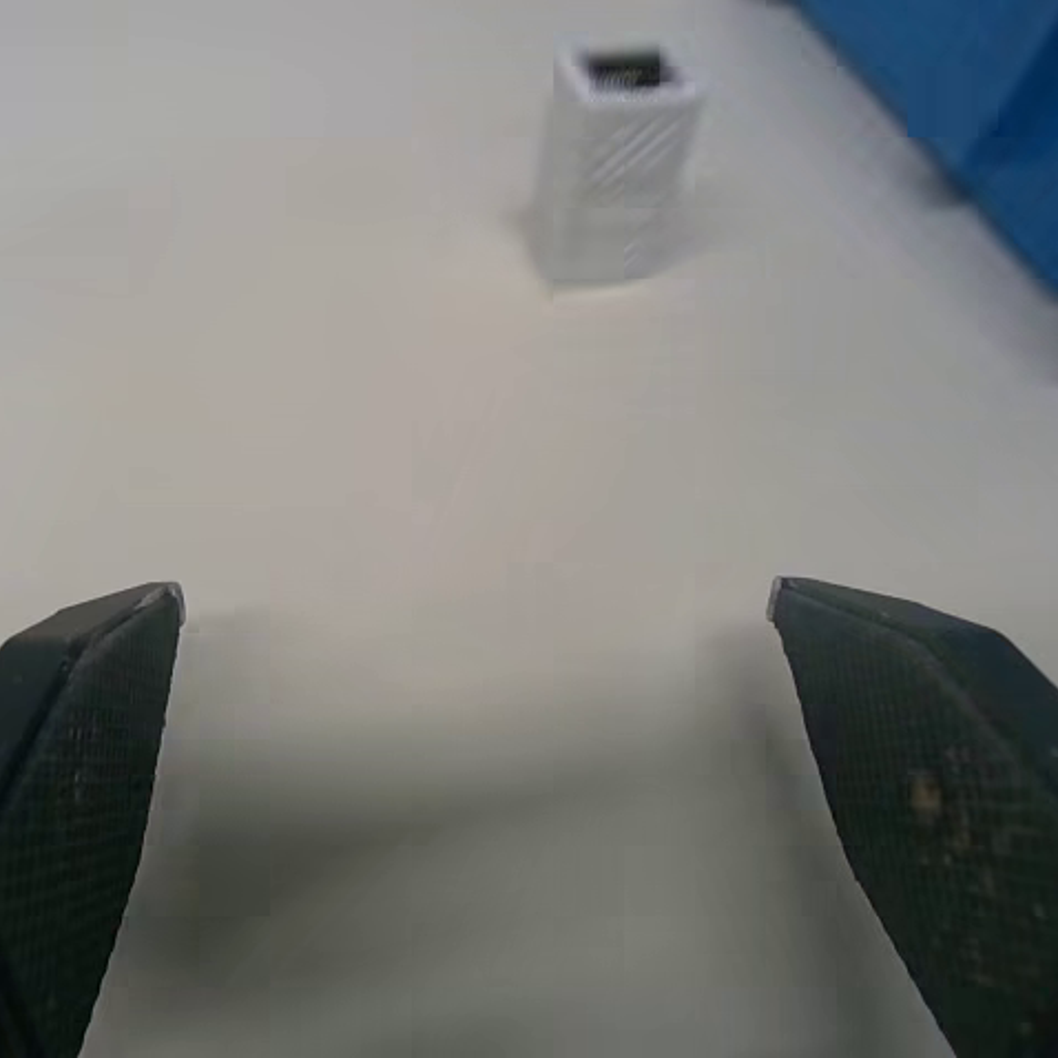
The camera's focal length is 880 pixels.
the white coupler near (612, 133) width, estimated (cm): 2.4
